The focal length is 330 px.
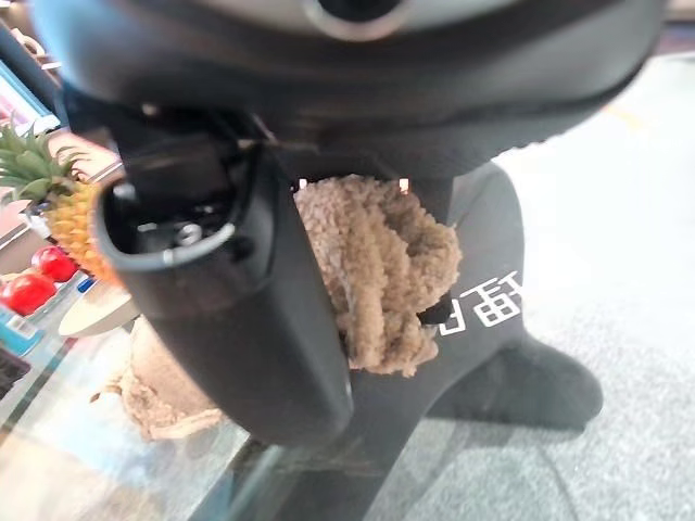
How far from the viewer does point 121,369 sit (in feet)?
0.523

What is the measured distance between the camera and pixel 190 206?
64mm

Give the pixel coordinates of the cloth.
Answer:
(380, 277)

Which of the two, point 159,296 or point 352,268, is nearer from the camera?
point 159,296

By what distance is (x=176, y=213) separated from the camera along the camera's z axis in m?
0.064

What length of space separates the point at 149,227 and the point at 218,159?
0.019 metres

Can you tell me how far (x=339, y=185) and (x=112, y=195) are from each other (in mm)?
51

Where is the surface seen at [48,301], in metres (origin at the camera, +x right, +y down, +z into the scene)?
(-0.504, 0.051, 0.552)

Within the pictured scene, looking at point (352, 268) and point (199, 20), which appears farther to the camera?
point (352, 268)

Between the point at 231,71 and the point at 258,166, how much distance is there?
1.6cm

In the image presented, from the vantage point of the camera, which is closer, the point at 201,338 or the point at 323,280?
the point at 201,338

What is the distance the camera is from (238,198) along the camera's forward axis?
6.0 centimetres

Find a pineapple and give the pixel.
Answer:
(49, 201)

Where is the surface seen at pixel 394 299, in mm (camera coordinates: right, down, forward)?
(14, 8, 94)

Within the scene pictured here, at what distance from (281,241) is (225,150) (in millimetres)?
20

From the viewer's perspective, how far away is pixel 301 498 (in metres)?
0.142

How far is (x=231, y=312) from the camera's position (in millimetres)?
64

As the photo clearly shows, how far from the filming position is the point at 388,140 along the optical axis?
63mm

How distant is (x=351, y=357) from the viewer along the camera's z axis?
9.4 centimetres
